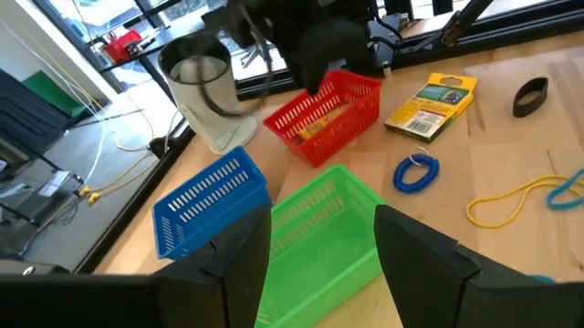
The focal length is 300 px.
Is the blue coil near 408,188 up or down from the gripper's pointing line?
down
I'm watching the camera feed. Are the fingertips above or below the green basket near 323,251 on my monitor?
above
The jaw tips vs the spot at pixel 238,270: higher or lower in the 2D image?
higher
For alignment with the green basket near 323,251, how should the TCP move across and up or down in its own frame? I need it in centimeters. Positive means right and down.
2.0, 13.9
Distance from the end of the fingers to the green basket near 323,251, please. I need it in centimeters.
22.0
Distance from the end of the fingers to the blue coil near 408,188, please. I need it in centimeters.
24.7
